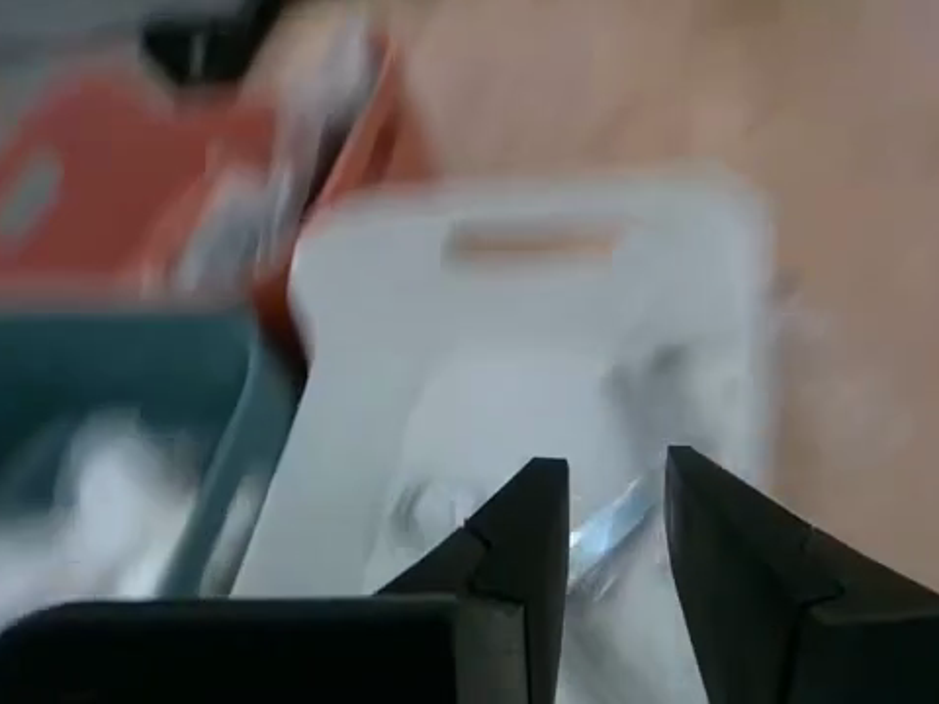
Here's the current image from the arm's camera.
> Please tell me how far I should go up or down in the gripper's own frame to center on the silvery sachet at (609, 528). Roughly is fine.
7 centimetres down.
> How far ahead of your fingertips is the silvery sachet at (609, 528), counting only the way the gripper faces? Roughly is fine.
8 centimetres.
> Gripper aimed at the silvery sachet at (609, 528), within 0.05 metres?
No.
